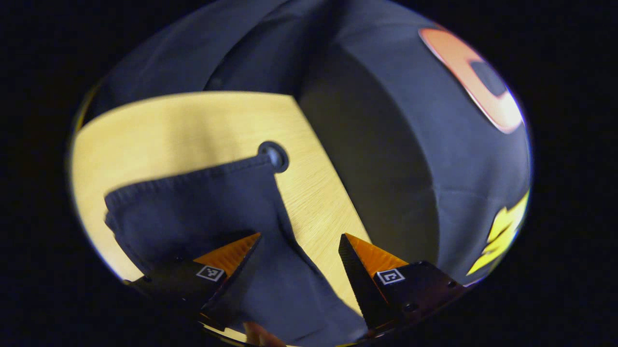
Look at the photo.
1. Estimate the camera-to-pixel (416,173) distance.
0.232 m
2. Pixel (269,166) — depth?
0.216 m
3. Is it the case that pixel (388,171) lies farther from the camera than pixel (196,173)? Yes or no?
Yes
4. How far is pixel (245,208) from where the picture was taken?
0.167 m
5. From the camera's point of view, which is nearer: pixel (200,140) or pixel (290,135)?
Pixel (200,140)
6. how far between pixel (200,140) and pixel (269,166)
0.105 m
